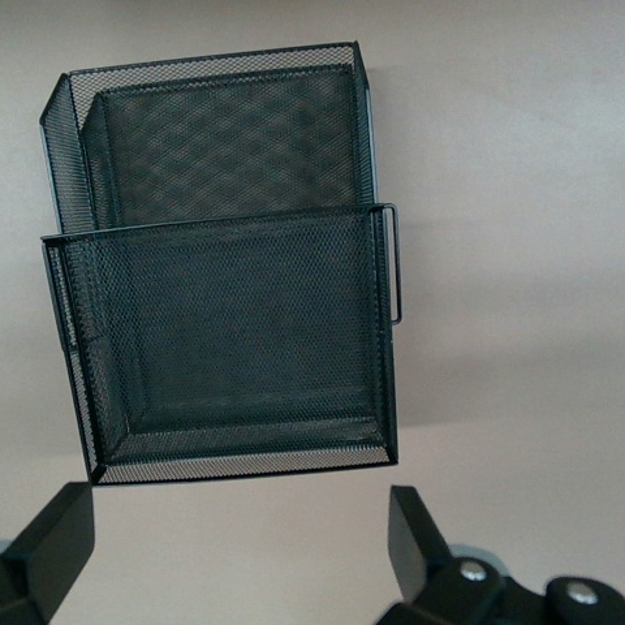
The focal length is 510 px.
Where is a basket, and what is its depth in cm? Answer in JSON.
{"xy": [228, 339], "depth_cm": 51.9}
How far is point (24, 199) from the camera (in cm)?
50.7
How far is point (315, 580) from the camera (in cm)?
58.1
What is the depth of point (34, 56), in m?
0.479
